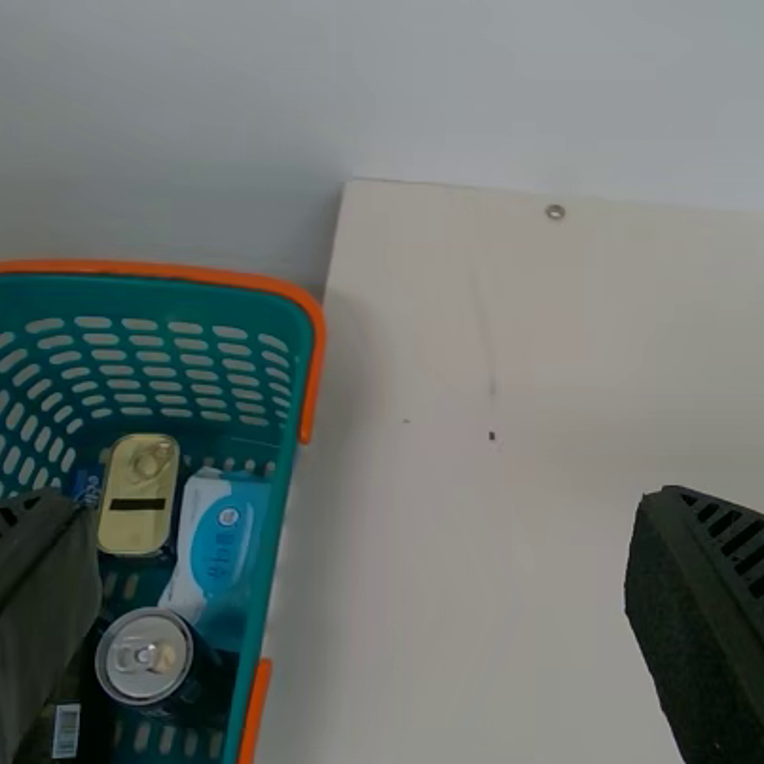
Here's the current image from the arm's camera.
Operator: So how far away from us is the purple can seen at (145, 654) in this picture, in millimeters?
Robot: 414 mm, roughly.
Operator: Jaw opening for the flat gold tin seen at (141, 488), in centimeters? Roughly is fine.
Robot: Just about 6 cm.
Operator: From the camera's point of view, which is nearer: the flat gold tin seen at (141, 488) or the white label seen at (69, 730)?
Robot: It's the white label.
